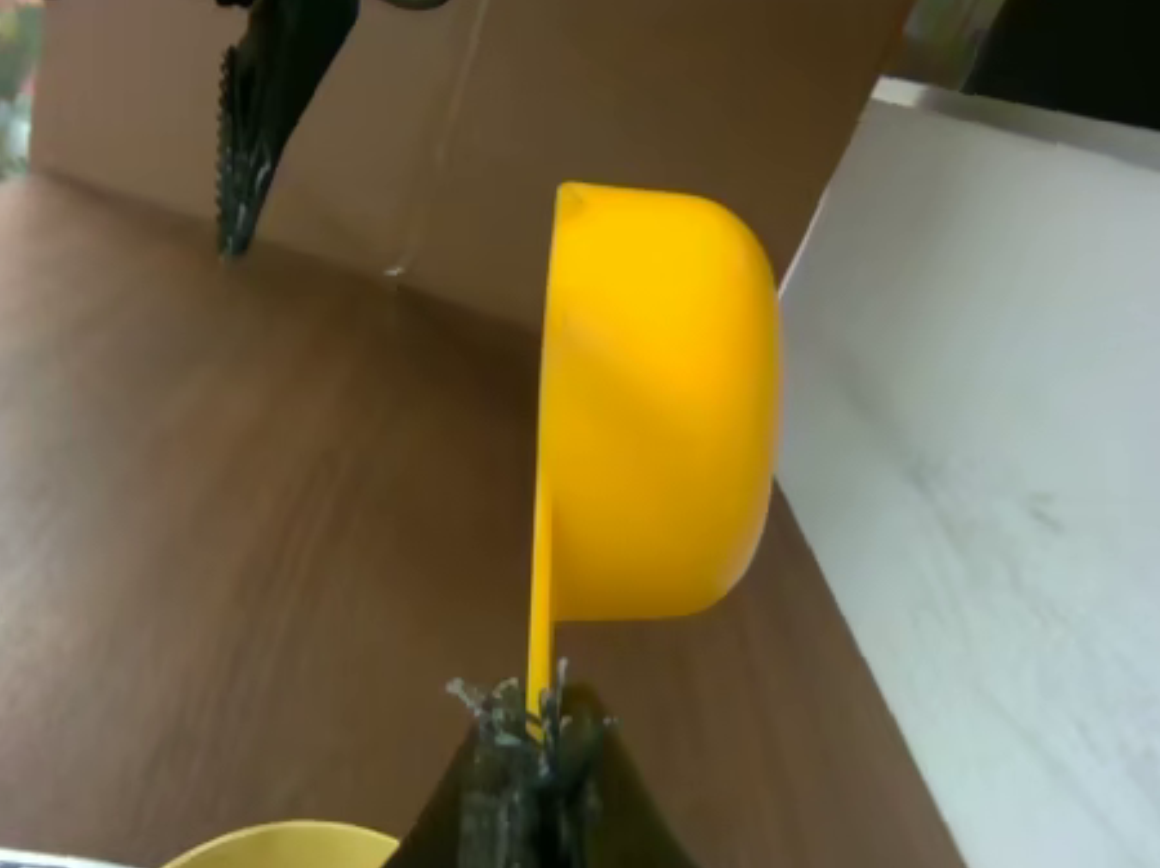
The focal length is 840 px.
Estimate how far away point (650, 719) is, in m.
0.478
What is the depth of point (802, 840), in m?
0.437
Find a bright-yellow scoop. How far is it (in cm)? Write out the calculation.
Pixel: (661, 307)
Opposite edges: (540, 444), (774, 455)
Size in pixels = sqrt((774 - 540)^2 + (455 - 444)^2) = 234 px
True size: about 3.0 cm
Depth = focal length * true size / size in pixels = 840 * 3.0 / 234 = 10.8 cm
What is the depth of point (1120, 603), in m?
0.423
